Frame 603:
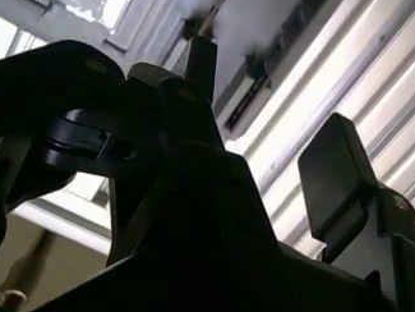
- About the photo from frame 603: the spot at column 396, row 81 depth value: 0.263 m.
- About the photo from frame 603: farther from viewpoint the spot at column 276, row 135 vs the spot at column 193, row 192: The spot at column 276, row 135.
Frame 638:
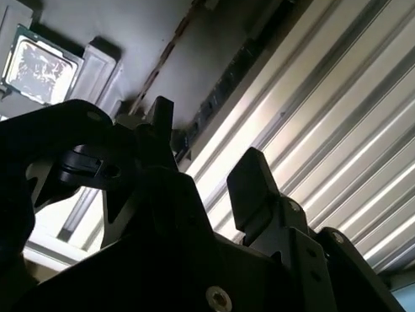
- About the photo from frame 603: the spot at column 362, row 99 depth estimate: 0.271 m.
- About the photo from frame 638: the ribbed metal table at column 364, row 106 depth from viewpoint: 0.213 m.
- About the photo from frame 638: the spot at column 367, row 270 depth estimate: 0.100 m.
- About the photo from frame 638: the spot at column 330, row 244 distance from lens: 0.108 m.
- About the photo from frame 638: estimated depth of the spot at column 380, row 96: 0.210 m.
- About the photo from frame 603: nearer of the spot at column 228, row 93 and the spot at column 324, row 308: The spot at column 324, row 308.
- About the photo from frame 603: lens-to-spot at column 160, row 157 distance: 0.108 m.
